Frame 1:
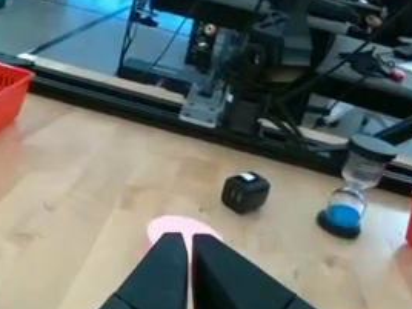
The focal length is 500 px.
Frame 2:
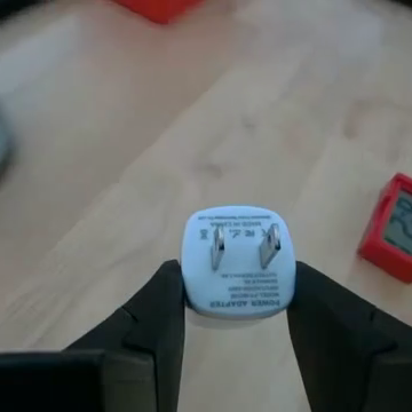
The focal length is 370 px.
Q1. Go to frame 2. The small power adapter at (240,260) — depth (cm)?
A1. About 9.4 cm.

